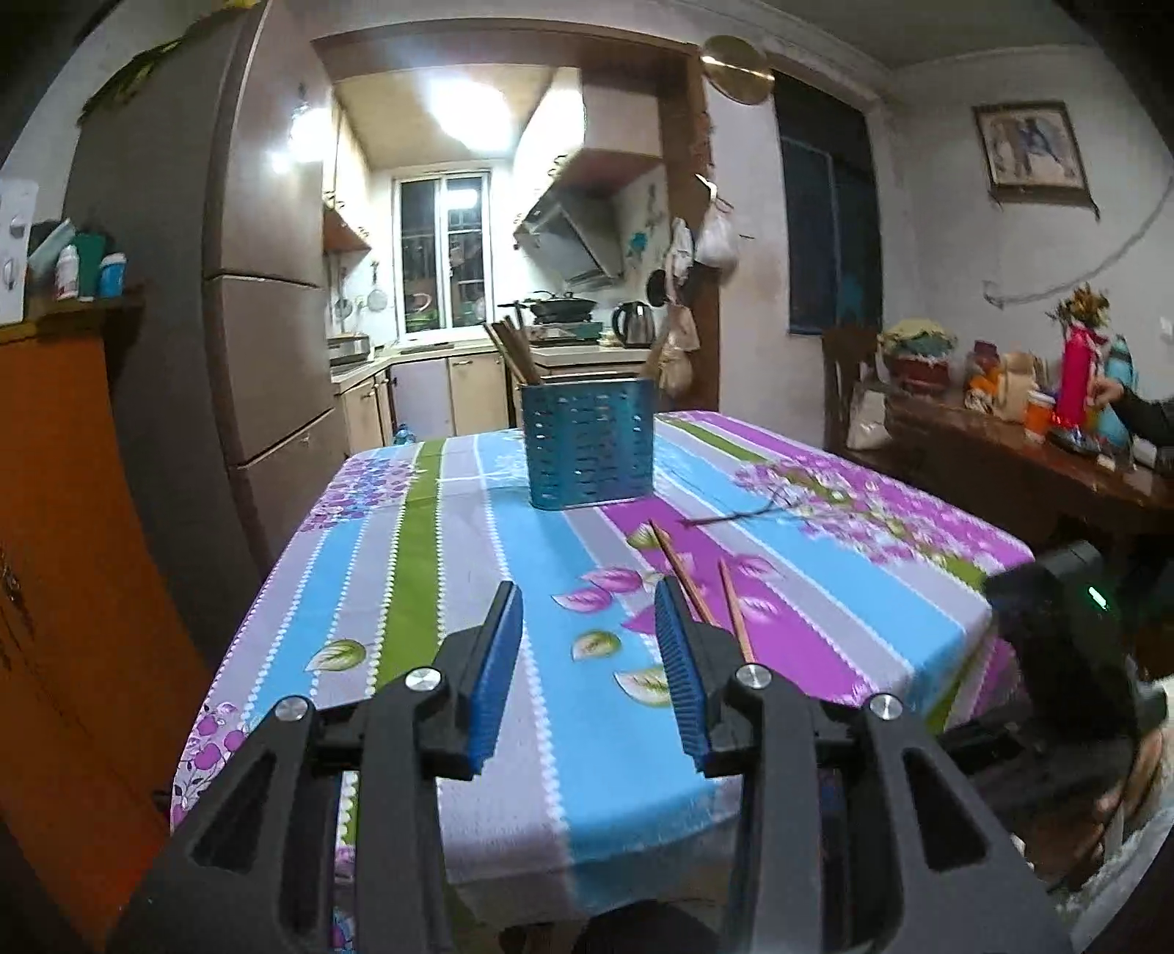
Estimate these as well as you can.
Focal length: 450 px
Question: Check whether the width of the blue perforated utensil holder is under 10 cm.
Answer: no

Question: How far from the camera would you say the tall fridge is? Use centimetres.
Answer: 60.3

